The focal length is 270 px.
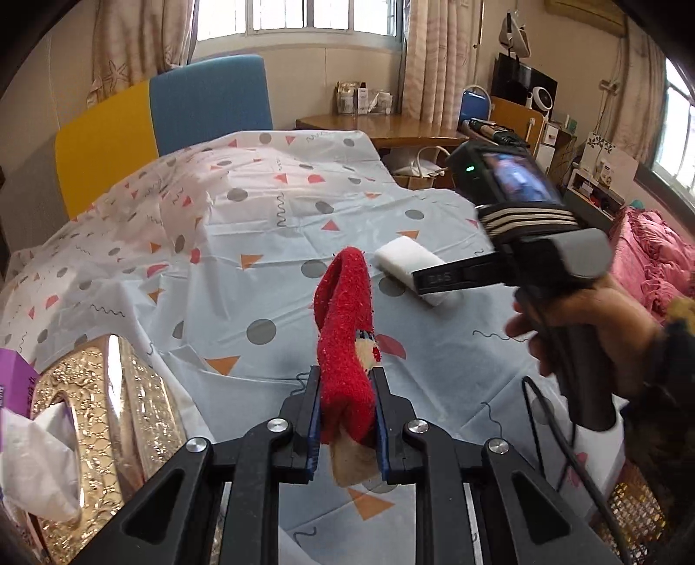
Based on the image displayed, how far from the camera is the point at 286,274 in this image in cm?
30.6

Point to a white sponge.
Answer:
(411, 265)

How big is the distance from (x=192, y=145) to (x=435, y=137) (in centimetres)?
78.7

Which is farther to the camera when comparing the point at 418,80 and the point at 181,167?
the point at 418,80

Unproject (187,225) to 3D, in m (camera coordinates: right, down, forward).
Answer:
(-0.247, -0.122, 0.353)

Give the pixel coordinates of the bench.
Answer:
(269, 226)

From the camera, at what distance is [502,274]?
136 millimetres

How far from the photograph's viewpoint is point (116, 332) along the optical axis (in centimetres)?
23.7

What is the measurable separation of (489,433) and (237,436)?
0.209 m

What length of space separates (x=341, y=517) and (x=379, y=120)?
47.72 inches

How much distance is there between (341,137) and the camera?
1.969 ft

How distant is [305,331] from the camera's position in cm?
25.7

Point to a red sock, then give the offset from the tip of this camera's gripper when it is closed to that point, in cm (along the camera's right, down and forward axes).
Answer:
[346,343], offset (0.1, -2.0, -2.8)

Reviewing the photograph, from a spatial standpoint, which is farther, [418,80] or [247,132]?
[418,80]

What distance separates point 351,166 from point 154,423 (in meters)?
0.640

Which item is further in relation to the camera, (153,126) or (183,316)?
(153,126)

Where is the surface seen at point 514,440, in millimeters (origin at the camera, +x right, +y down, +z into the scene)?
(146, 119, 175)

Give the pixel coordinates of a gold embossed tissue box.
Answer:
(108, 434)

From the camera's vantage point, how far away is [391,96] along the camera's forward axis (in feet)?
3.318

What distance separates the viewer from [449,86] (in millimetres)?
912

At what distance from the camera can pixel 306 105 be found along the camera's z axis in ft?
3.080
